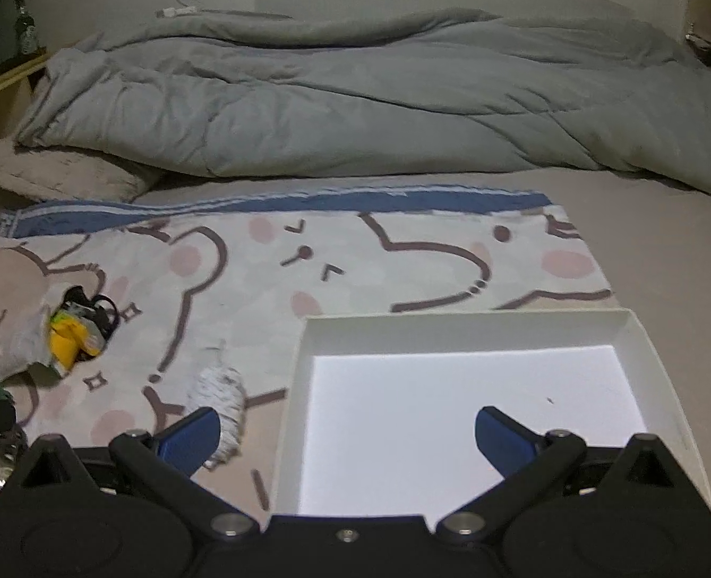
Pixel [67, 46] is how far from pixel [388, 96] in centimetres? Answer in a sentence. The straight-line distance between pixel [388, 96] and pixel [67, 46] is 108.6 centimetres.
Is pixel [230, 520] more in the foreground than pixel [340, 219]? Yes.
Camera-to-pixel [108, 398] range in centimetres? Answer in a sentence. By my estimate, pixel [108, 398] is 32.9 centimetres from the camera.
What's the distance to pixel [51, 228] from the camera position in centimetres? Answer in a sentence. Measured from the camera, pixel [51, 228] is 52.6 centimetres away.
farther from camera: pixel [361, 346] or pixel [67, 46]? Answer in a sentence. Of pixel [361, 346] and pixel [67, 46], the one with the larger depth is pixel [67, 46].
